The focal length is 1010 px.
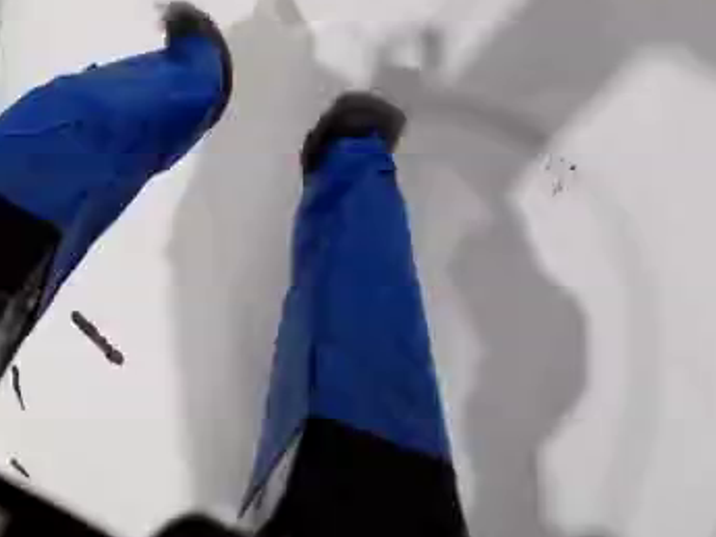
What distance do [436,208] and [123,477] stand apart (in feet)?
0.318

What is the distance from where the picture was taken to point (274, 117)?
19.9 cm

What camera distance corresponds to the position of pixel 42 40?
0.219 metres

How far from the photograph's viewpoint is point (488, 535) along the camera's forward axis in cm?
19.4

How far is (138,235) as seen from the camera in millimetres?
217

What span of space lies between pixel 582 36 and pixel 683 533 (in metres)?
0.087

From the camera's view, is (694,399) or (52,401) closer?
(694,399)

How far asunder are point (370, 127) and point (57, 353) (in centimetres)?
9.3

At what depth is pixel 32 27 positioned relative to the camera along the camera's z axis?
0.220 meters

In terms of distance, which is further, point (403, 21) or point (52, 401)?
point (52, 401)

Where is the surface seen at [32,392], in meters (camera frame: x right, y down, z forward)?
(-0.075, 0.029, 0.234)

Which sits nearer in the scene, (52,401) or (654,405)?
(654,405)

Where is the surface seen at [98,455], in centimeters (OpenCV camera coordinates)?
(-5.9, 4.2, 23.0)

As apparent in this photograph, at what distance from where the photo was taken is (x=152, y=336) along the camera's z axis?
0.719 ft

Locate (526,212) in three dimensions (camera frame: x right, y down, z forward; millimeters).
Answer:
(30, -10, 182)

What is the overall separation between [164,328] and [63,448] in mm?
42

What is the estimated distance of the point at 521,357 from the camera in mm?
186

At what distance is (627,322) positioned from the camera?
0.583ft

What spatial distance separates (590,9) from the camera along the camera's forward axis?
0.172 metres

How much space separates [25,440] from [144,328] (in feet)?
0.148

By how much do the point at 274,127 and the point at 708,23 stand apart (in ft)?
0.266
